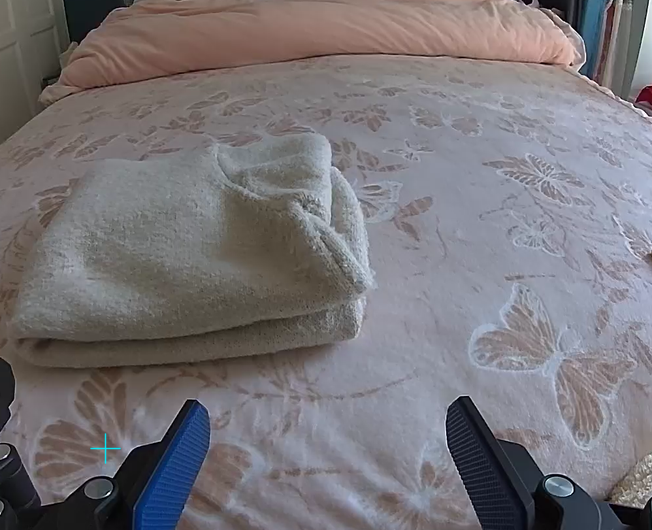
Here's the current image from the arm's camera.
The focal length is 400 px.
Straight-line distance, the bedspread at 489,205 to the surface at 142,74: 95.0 cm.
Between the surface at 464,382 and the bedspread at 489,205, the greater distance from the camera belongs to the bedspread at 489,205.
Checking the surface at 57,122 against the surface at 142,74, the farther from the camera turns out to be the surface at 142,74.
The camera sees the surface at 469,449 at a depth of 9.3 cm.
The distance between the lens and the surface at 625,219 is 40.7 cm.
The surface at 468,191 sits 42.8 cm from the camera.
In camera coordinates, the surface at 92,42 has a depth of 91.8 cm.
